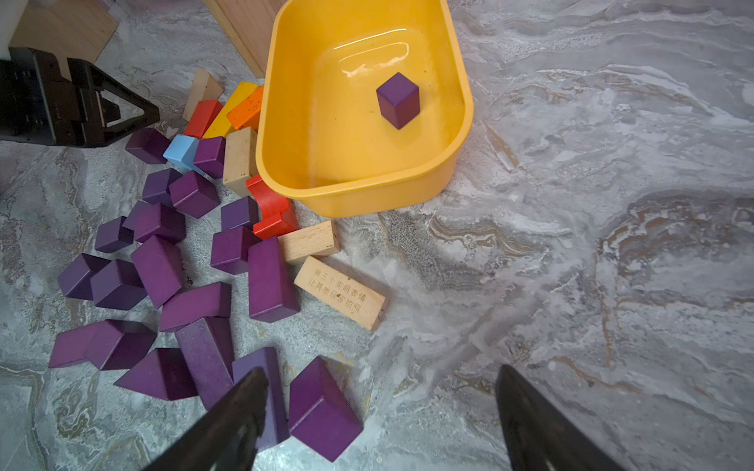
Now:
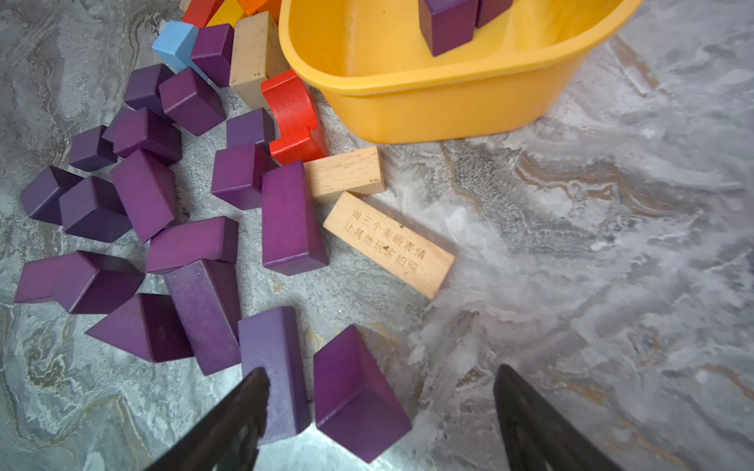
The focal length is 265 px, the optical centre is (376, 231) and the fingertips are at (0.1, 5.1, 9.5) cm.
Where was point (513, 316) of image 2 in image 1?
[430, 337]
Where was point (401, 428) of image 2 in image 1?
[355, 430]
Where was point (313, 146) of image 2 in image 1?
[285, 224]
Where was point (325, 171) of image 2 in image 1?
[295, 241]
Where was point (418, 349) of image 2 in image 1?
[366, 369]
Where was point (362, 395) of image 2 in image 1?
[323, 403]
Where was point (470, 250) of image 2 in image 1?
[400, 291]
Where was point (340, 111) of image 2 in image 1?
[302, 203]
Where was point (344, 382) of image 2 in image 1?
[312, 397]
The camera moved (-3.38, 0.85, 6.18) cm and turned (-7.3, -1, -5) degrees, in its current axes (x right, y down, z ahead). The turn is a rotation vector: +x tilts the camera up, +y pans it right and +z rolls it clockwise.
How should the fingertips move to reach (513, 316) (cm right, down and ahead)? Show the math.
In image 1: (430, 337)
Lens distortion: small
Corrected for the turn = (430, 337) rotated by (7.3, 1, 5) degrees = (425, 304)
Parallax in x = 425 - 513 = -88 px
Pixels from centre = 425 - 376 = 49 px
Depth = (focal length * move right - pixels from centre * move ahead) / parallax = (265 * (-3.38) - 49 * 6.18) / (-88) = (-895.7 - 302.82) / (-88) = -1198.52 / (-88) = 13.6 cm
Right of the camera ~ 7.0 cm
Down from the camera ~ 4.1 cm
From the fingertips = (right, down, depth) - fingertips = (7.0, 4.1, 13.6) - (0.1, 5.1, 9.5) = (6.9, -1.0, 4.1) cm
Between the fingers? no
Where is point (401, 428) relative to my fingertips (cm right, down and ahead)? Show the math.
In image 1: (355, 430)
Lens distortion: small
Corrected for the turn = (355, 430) rotated by (7.3, 1, 5) degrees = (347, 379)
Parallax in x = 347 - 401 = -54 px
Pixels from centre = 347 - 376 = -29 px
Depth = (focal length * move right - pixels from centre * move ahead) / parallax = (265 * (-3.38) - (-29) * 6.18) / (-54) = (-895.7 - (-179.22)) / (-54) = -716.48 / (-54) = 13.3 cm
Right of the camera ~ 1.2 cm
Down from the camera ~ 9.3 cm
From the fingertips = (right, down, depth) - fingertips = (1.2, 9.3, 13.3) - (0.1, 5.1, 9.5) = (1.1, 4.2, 3.8) cm
Between the fingers? no
